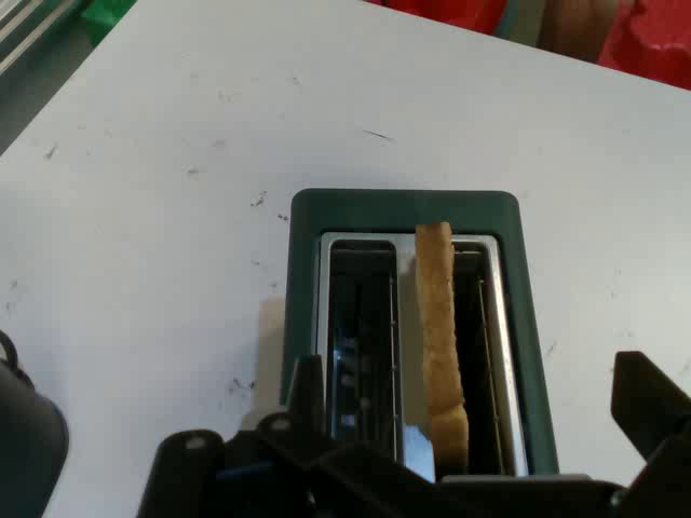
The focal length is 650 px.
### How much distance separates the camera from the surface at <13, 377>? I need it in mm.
390 millimeters

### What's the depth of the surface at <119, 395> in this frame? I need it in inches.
18.1 inches

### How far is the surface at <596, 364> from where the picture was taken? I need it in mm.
477 millimeters

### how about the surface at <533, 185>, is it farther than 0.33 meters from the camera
yes

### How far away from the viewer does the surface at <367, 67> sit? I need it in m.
0.630 meters

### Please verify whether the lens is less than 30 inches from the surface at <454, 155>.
yes

